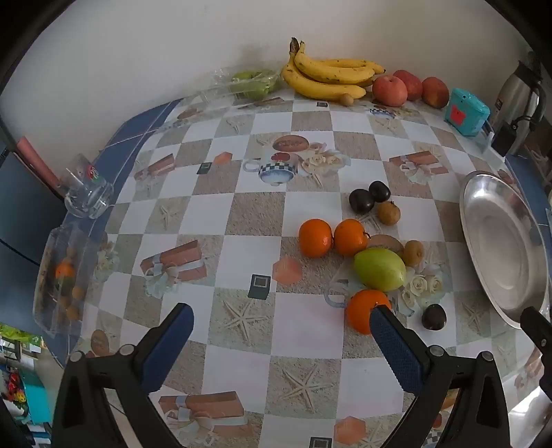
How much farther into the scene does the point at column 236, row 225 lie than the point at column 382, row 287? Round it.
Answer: ~7 cm
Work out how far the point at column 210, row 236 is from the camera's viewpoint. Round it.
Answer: ~24 cm
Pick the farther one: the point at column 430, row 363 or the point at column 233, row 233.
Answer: the point at column 233, row 233
